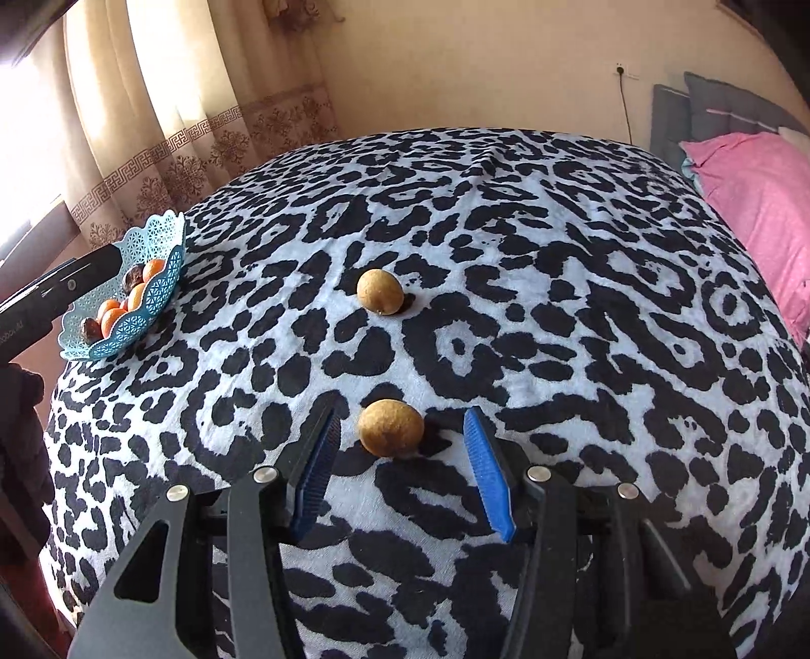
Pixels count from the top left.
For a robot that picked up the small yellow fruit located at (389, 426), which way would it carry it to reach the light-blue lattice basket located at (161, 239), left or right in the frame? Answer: left
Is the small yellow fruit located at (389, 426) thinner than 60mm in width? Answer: Yes.
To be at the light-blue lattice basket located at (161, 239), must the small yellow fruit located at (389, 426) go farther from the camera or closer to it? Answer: farther
